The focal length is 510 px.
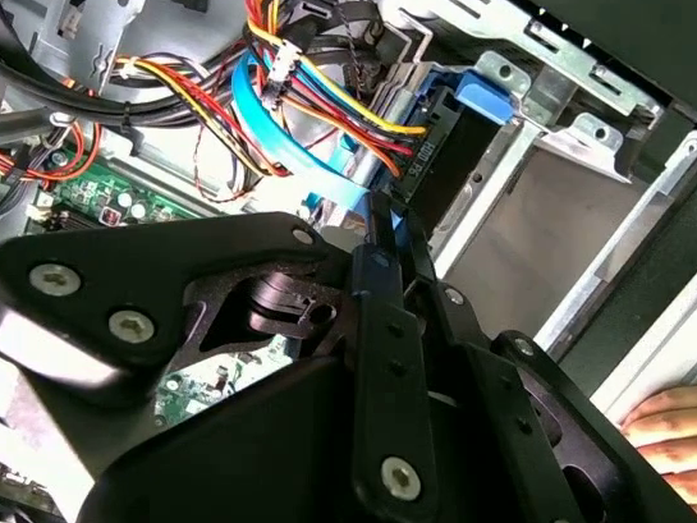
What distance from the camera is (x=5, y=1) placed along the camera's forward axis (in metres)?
0.27

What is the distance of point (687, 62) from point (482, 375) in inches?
4.25

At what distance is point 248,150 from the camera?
236mm

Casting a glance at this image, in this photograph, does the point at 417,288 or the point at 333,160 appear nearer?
the point at 417,288

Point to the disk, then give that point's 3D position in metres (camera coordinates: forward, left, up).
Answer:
(439, 154), at (0.159, -0.029, 0.034)

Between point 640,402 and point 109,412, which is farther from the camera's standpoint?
point 640,402

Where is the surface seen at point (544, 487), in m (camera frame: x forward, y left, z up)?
(0.072, -0.028, -0.033)

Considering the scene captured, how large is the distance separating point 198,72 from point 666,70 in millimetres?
218

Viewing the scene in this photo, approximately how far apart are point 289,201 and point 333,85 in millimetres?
170

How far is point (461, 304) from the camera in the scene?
12.3 centimetres

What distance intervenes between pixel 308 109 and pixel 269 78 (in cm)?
1.5

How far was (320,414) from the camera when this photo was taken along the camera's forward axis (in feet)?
0.26

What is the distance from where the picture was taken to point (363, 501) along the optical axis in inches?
2.35

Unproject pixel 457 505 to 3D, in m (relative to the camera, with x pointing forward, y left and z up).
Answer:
(0.073, -0.016, -0.036)

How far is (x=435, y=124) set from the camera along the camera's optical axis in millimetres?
153

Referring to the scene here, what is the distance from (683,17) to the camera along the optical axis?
13.0cm

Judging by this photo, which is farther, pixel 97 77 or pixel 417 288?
pixel 97 77

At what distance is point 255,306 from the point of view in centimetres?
11.0
